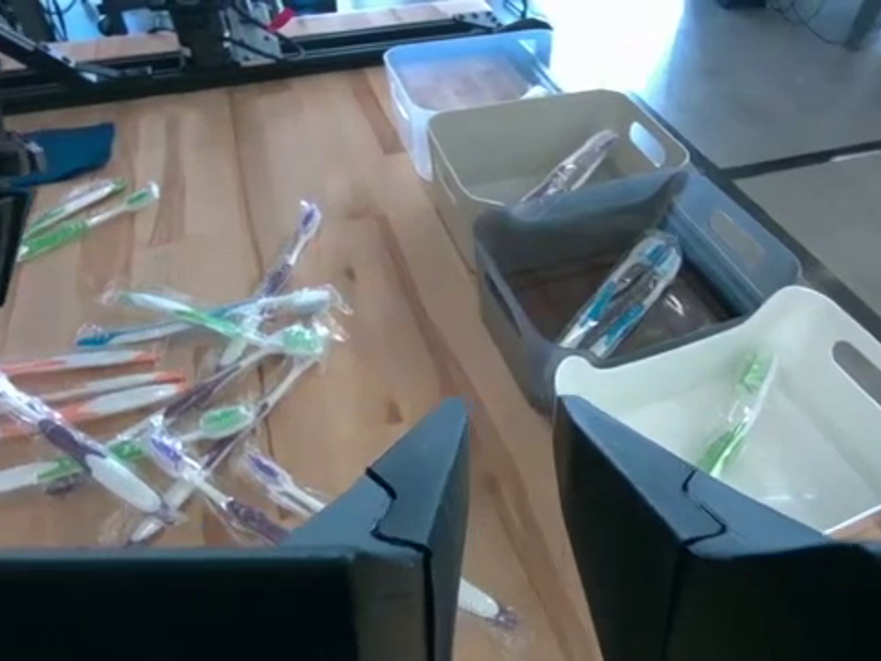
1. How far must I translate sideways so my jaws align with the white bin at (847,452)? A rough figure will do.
right by 23 cm
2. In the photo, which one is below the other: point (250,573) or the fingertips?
point (250,573)
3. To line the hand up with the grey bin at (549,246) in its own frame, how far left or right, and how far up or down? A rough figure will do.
right by 5 cm; down by 5 cm
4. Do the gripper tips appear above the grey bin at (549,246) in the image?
no
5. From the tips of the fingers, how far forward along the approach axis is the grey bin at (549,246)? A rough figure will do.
37 cm
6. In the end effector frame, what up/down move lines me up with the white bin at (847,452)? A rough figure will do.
down by 16 cm
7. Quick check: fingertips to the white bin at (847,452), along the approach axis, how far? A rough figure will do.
23 cm
